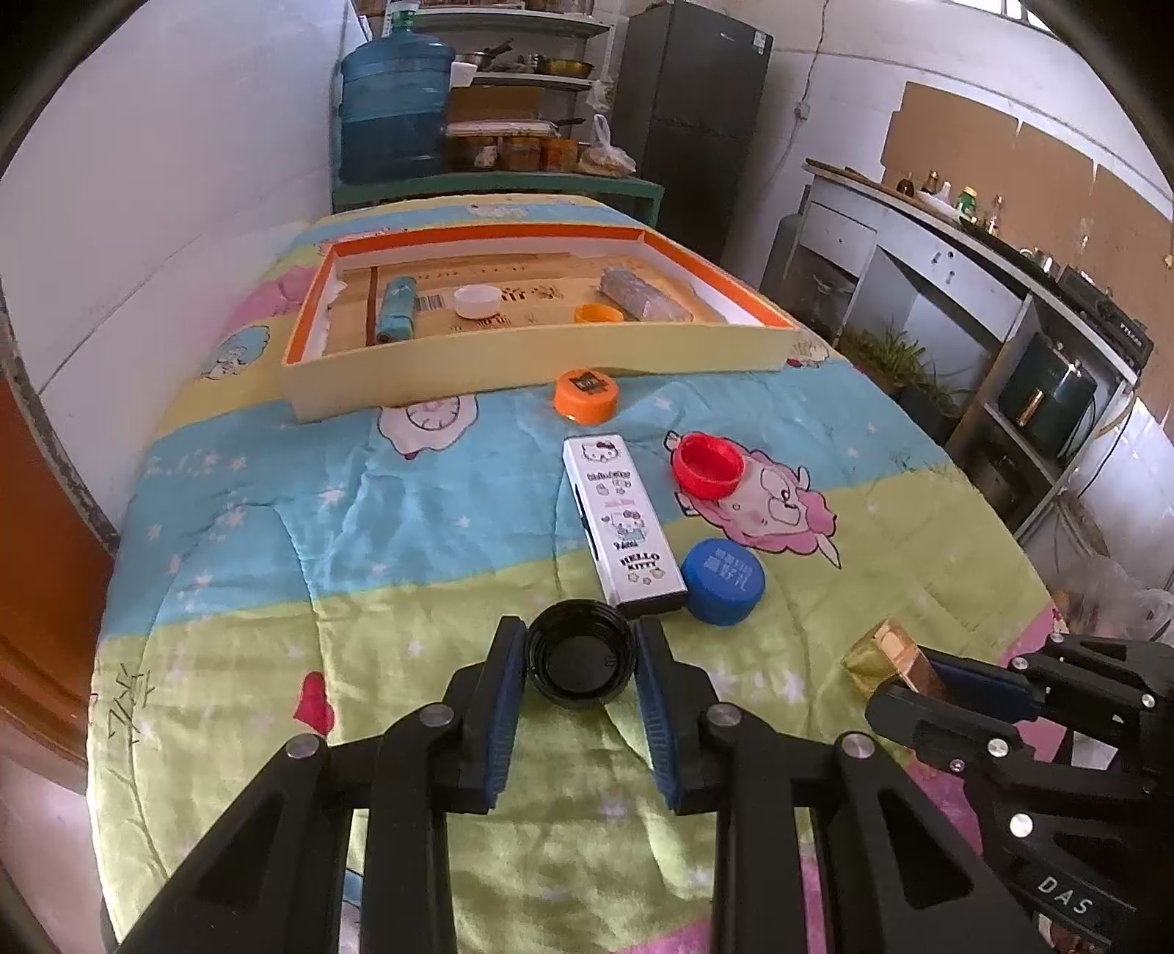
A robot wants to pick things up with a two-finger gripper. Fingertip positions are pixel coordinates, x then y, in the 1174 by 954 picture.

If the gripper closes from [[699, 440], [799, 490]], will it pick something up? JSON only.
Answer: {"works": false, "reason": "slips"}

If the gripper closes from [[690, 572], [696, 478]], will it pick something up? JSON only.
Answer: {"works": false, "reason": "blocked"}

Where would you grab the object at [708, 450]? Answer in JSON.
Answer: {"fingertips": [[650, 448], [759, 498]]}

